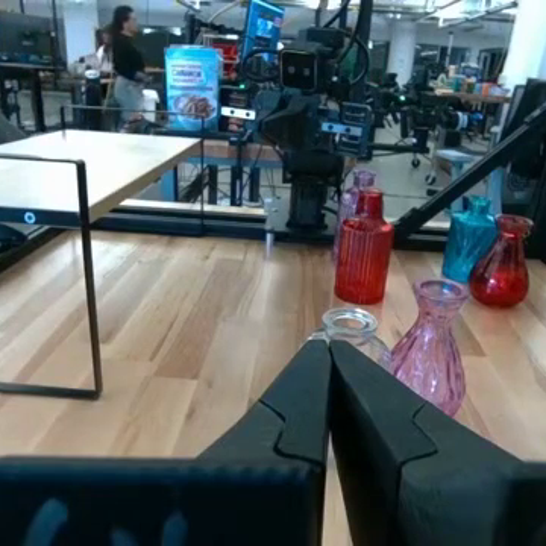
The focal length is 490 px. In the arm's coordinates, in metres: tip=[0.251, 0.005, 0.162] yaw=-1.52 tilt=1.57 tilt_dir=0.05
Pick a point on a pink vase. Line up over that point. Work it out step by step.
Pink vase: pixel (428, 369)
Where the gripper would land: below the image
Error right in the image ≈ 0.094 m
Error up in the image ≈ 0.205 m
Image right, in the arm's axes = (cos(yaw), sin(yaw)) = (cos(-1.52), sin(-1.52)) = (0.051, -0.999)
Image up, in the arm's axes = (-sin(yaw), cos(yaw)) = (0.999, 0.051)
Move = error right * image right + error up * image up = 0.094 * (0.051, -0.999) + 0.205 * (0.999, 0.051) = (0.210, -0.083) m
New position = tip + move = (0.251, 0.005) + (0.210, -0.083) = (0.461, -0.078) m
Length of the move = sqrt(0.210^2 + (-0.083)^2) = 0.226 m
Already lined up (within 0.02 m)? 0.226 >= 0.02, so no
